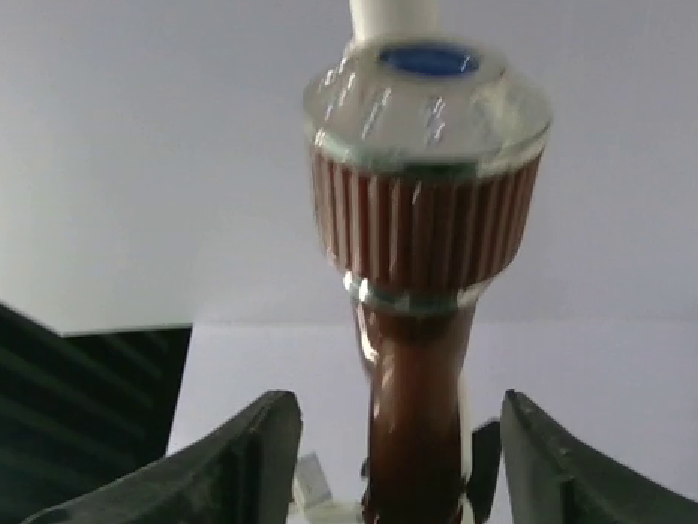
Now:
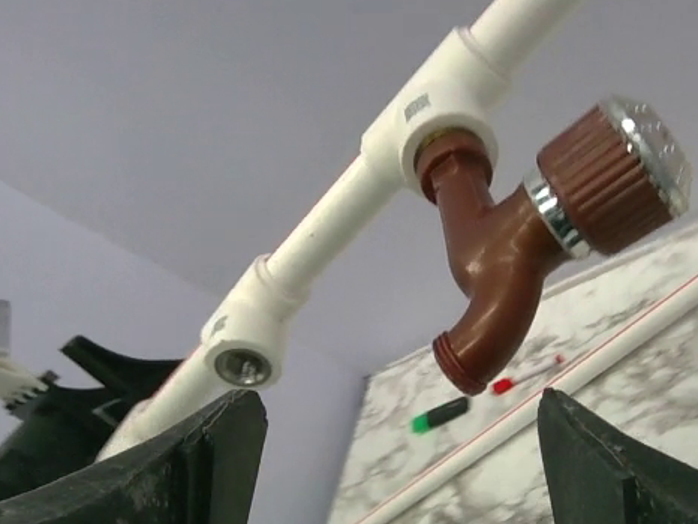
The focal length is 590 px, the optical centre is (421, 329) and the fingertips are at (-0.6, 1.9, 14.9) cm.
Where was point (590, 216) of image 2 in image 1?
[409, 272]
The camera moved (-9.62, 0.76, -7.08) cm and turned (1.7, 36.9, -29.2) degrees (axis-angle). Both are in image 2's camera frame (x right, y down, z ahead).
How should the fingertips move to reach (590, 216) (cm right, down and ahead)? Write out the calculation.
In image 1: (409, 272)
Lens distortion: small
Corrected for the turn = (409, 272) rotated by (-1.7, -36.9, 29.2) degrees = (19, 167)
Disparity in x = 19 − 590 = -571 px
Pixels from centre = 19 − 421 = -402 px
Depth = (focal length × move right − pixels from centre × move ahead) / disparity = (590 × (-9.62) − (-402) × (-7.08)) / (-571) = (-5675.8 − 2846.16) / (-571) = -8521.96 / (-571) = 14.9 cm
Right of the camera = (x − centre x) × depth / focal length = (590 − 421) × 14.9 / 590 = 4.3 cm
Down from the camera = (y − centre y) × depth / focal length = (216 − 329) × 14.9 / 590 = -2.9 cm
From the fingertips = (right, down, depth) − fingertips = (4.3, -2.9, 14.9) − (-0.6, 1.9, 14.9) = (4.9, -4.8, 0.0) cm
Would the fingertips close on that exact spot? no
